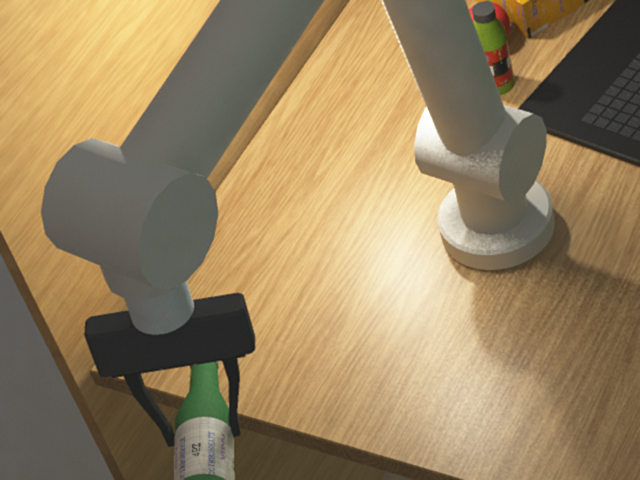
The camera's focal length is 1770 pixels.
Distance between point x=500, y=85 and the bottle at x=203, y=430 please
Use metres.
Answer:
approx. 0.80 m
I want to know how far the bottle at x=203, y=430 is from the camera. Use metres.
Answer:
approx. 1.77 m
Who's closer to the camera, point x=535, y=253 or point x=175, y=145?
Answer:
point x=175, y=145
